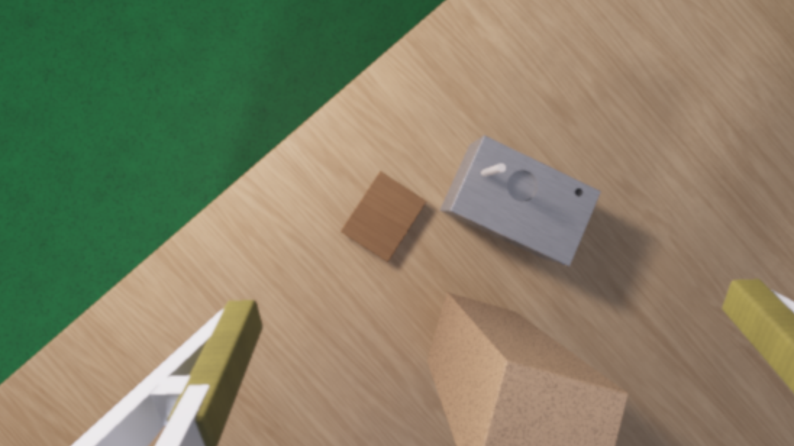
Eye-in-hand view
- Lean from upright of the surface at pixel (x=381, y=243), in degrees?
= 90
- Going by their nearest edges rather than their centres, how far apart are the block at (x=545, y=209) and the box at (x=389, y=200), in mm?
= 16
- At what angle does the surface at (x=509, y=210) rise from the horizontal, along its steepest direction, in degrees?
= 0
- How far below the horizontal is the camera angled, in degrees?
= 87
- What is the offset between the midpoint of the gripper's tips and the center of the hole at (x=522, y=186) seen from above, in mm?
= 105
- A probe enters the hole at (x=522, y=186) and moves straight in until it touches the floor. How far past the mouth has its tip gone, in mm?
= 7
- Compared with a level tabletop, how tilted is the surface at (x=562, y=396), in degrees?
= 0
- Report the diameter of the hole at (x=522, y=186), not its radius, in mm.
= 26
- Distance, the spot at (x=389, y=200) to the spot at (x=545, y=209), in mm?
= 137
